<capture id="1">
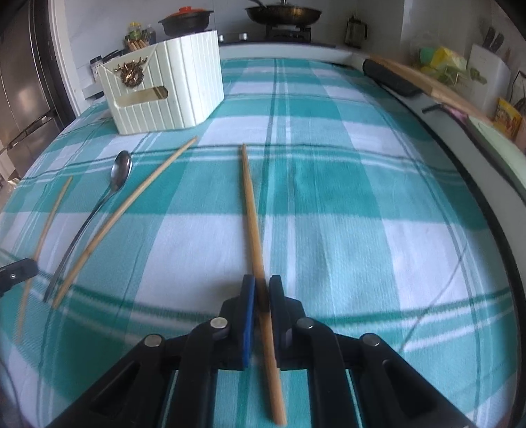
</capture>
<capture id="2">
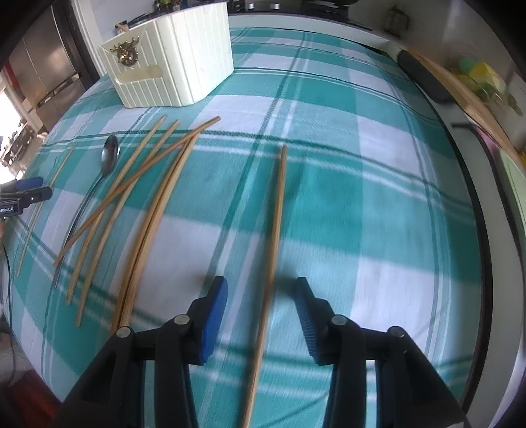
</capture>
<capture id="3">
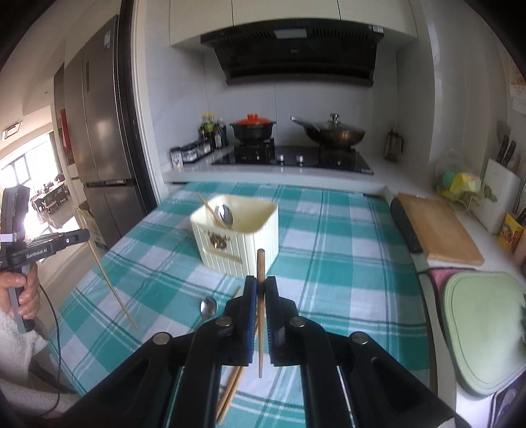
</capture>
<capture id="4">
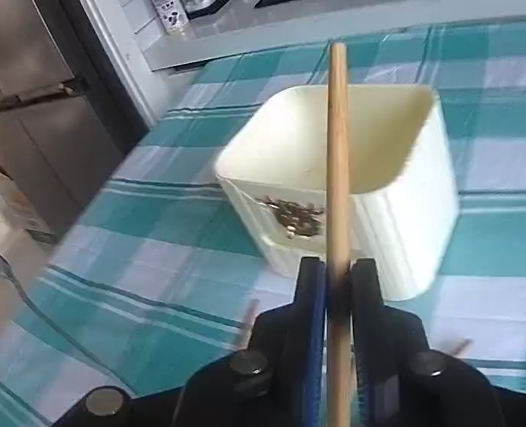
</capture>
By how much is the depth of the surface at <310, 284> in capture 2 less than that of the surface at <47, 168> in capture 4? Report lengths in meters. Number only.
1.308
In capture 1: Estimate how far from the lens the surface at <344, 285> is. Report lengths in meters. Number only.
0.123
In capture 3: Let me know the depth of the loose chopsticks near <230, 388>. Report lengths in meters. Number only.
0.229
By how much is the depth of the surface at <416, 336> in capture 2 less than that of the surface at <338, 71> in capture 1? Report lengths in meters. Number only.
0.382
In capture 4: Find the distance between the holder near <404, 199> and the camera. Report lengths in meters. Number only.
0.296
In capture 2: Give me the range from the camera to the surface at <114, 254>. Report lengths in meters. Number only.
0.135
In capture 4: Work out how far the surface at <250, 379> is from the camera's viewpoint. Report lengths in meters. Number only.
0.082
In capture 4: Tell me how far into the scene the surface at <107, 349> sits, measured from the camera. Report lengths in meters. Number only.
0.451
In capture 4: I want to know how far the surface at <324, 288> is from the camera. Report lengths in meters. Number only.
0.114
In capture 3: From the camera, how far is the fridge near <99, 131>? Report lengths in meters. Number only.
0.823
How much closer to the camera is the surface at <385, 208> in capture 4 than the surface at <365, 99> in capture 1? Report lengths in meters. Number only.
0.048
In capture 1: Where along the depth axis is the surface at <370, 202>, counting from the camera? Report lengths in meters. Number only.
0.167
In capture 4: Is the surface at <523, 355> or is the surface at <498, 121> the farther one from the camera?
surface at <498, 121>
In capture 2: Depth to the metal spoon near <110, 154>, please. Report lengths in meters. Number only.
0.162
